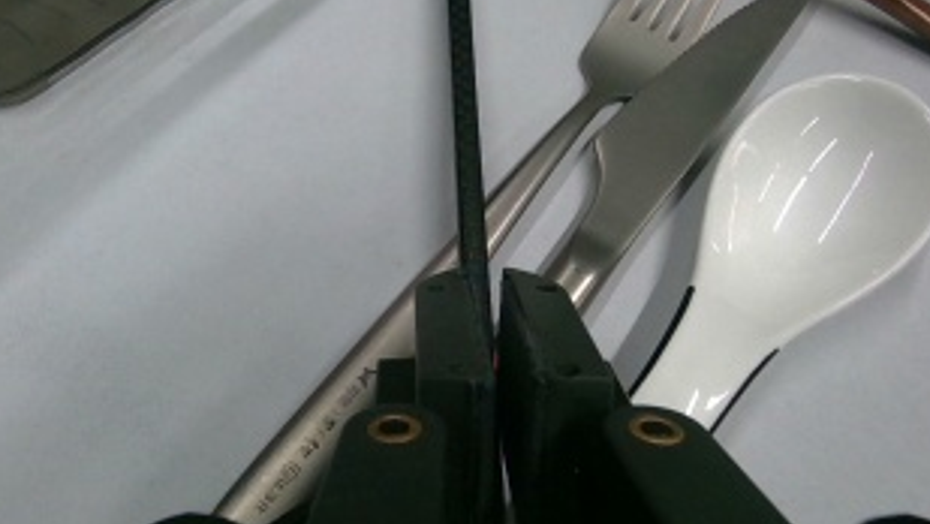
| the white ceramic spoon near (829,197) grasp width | 3 cm |
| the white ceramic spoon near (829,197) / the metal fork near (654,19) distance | 7 cm |
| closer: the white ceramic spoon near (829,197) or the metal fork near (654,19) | The white ceramic spoon |
